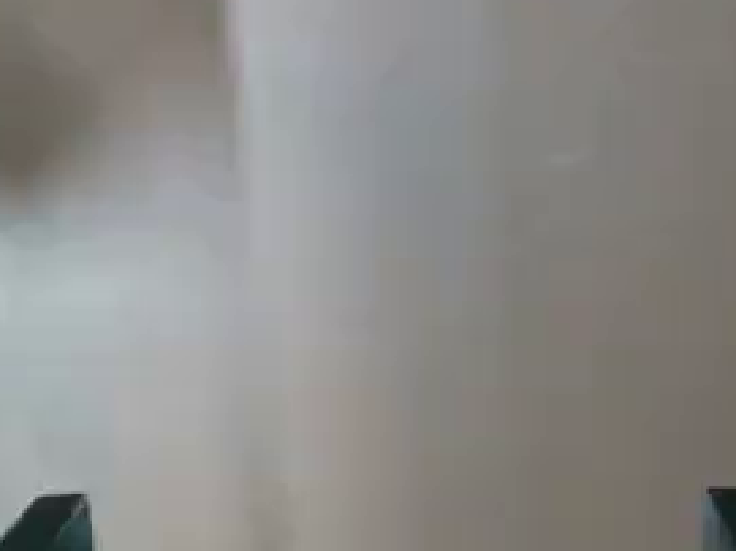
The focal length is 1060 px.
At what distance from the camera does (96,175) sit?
58.0 centimetres

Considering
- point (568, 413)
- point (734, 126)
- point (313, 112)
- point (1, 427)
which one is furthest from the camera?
point (1, 427)

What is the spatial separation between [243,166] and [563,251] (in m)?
0.172

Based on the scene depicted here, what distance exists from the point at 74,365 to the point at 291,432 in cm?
13.4

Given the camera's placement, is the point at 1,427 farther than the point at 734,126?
Yes

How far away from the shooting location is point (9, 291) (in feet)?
2.065

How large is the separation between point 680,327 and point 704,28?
156 millimetres

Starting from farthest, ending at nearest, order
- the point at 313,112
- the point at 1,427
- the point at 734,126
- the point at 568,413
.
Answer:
the point at 1,427 > the point at 568,413 > the point at 313,112 > the point at 734,126

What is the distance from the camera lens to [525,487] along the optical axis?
0.600 m

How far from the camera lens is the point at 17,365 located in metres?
0.651

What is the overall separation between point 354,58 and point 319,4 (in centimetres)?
3.2

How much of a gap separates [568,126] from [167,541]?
36.7 cm

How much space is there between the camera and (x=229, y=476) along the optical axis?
64.9cm

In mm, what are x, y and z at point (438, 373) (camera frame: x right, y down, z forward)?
(39, 52, 582)

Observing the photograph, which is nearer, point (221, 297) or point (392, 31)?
point (392, 31)

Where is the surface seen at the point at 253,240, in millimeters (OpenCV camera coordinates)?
(-60, -20, 574)

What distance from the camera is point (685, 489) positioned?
57.6cm

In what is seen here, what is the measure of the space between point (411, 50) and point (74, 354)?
0.910 ft

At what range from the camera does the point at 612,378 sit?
1.828 feet

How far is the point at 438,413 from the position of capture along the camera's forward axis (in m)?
0.593

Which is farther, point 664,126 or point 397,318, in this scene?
point 397,318

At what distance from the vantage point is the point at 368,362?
590 mm

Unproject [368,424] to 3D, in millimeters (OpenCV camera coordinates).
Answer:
(1, 82, 608)
